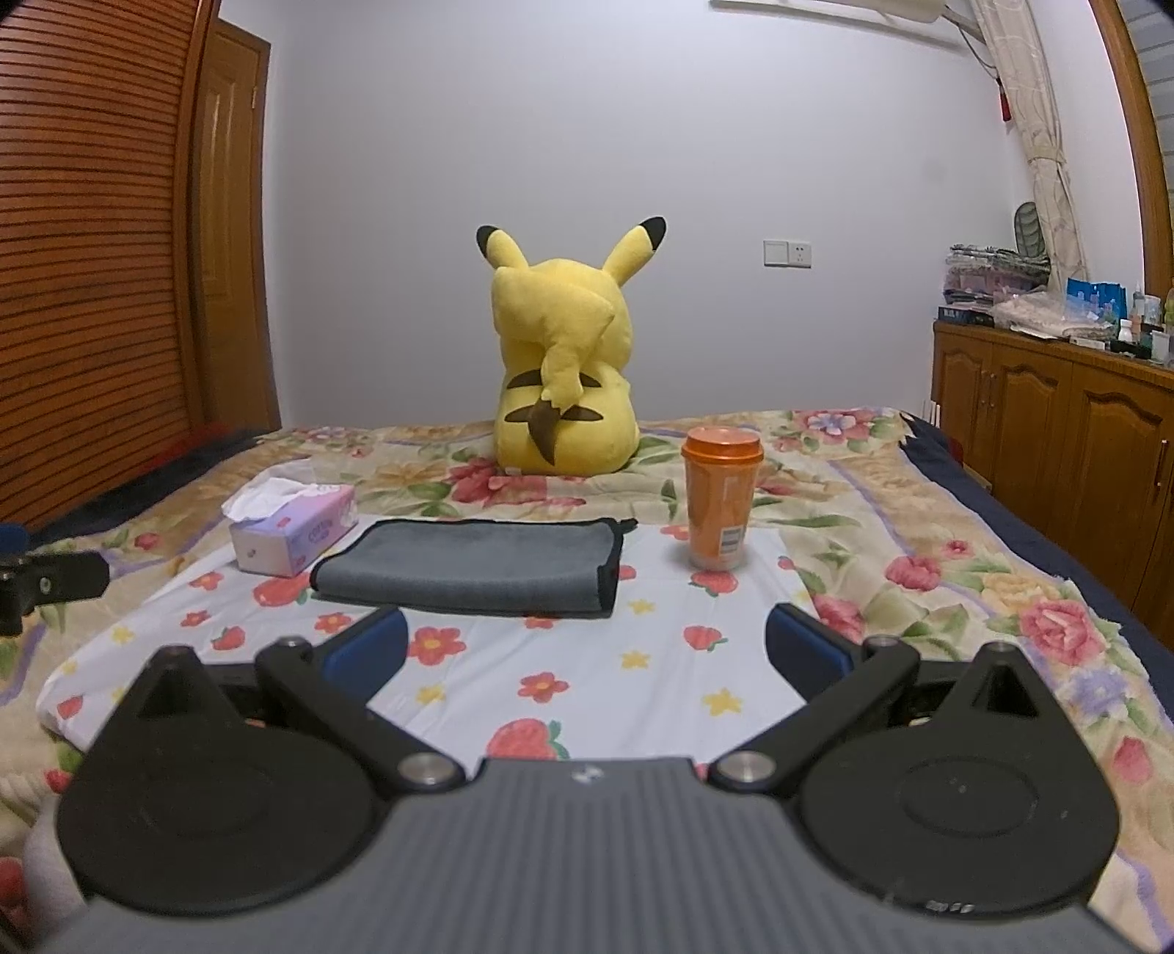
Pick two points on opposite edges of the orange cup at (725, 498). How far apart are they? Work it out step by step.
Physical size ≈ 6.4 cm
Endpoints: (687, 498), (752, 498)
Size in pixels = 752 − 687 = 65 px
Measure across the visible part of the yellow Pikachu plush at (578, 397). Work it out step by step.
Physical size ≈ 35.7 cm
Endpoints: (572, 260), (583, 476)
Size in pixels = √((583 − 572)² + (476 − 260)²) = 216 px
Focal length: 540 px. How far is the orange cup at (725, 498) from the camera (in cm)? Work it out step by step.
Distance = focal length × physical size ÷ size in pixels = 540 × 6.4 ÷ 65 = 53.2 cm
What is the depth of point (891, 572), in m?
0.535
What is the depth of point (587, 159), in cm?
159.8
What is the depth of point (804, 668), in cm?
10.7
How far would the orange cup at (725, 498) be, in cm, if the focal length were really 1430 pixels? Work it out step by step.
Distance = focal length × physical size ÷ size in pixels = 1430 × 6.4 ÷ 65 = 140.8 cm
